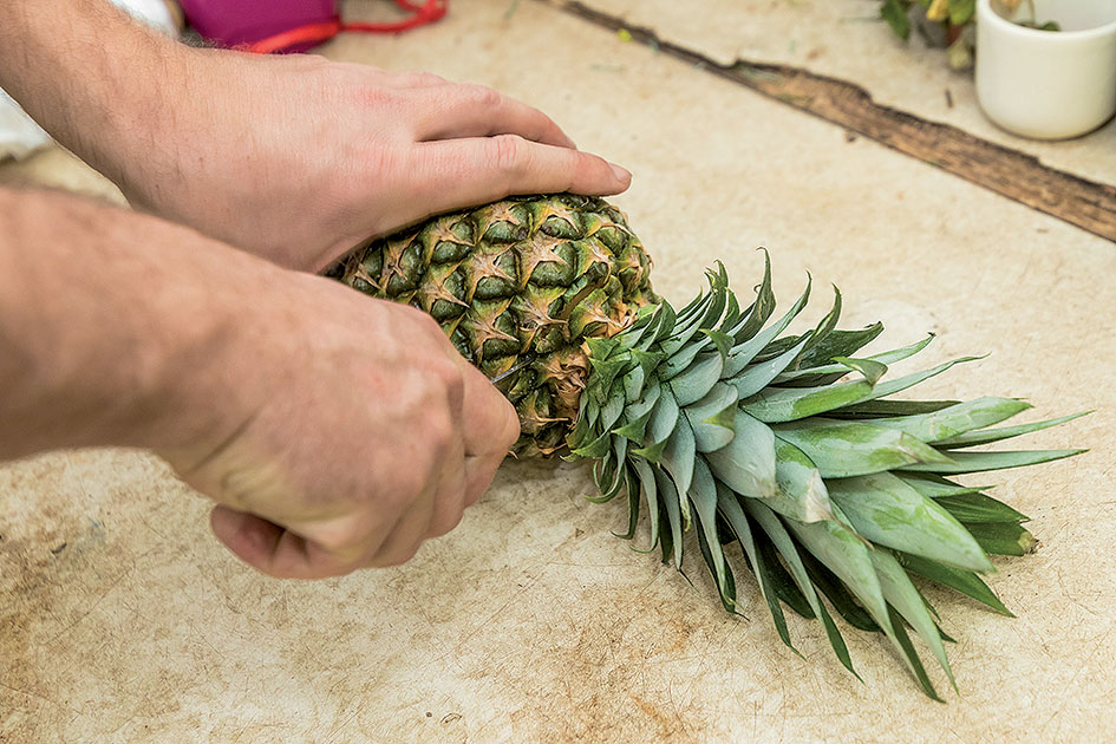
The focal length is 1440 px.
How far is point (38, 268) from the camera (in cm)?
39.1
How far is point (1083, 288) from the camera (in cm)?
63.6
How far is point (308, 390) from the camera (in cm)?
42.6
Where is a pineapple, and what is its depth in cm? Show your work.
Position in the image: (723, 413)
Endpoints: (392, 236), (1006, 608)
Span in the image = √((1006 − 392)² + (608 − 236)²) = 718 px
True span ≈ 26.0 cm
Depth = focal length × true span ÷ span in the image = 1440 × 26.0 ÷ 718 = 52.1 cm
